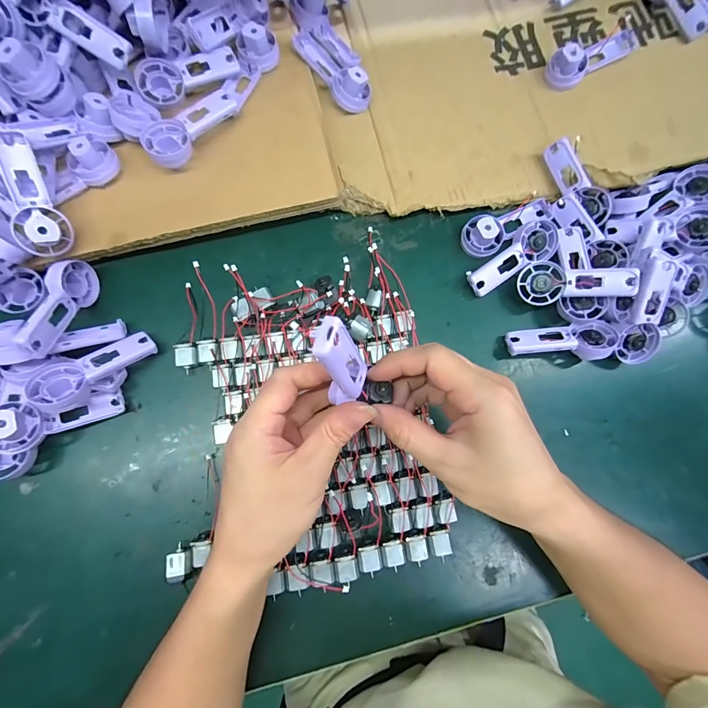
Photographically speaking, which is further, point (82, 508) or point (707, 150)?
point (707, 150)

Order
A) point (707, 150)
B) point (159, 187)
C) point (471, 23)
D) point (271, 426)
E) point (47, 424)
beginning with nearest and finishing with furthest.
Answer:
1. point (271, 426)
2. point (47, 424)
3. point (159, 187)
4. point (707, 150)
5. point (471, 23)

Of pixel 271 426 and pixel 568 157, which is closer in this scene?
pixel 271 426

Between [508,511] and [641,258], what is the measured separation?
0.876 ft

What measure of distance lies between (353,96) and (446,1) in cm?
19.3

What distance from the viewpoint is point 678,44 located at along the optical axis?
39.3 cm

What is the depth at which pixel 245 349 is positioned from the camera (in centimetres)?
31.8

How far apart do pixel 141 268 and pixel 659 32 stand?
0.61 meters

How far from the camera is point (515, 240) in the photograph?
344 millimetres

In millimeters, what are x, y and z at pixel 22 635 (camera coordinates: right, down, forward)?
(-260, 220, 282)

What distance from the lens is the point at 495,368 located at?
0.35m

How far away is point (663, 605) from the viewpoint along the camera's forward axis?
0.756 feet

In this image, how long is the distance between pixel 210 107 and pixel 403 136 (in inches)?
7.36

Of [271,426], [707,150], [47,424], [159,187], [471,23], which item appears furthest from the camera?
[471,23]

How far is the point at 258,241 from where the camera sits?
0.36m

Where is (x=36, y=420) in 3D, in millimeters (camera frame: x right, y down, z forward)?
(-254, 53, 289)

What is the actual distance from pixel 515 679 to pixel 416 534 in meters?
0.15

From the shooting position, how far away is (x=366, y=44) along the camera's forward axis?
1.301 ft

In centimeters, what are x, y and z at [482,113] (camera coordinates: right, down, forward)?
(13.7, -25.7, 38.7)

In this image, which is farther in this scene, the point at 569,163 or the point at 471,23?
the point at 471,23

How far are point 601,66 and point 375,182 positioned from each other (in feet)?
0.91

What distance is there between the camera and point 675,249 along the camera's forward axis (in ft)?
1.14

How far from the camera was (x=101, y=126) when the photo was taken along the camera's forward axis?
0.33 metres
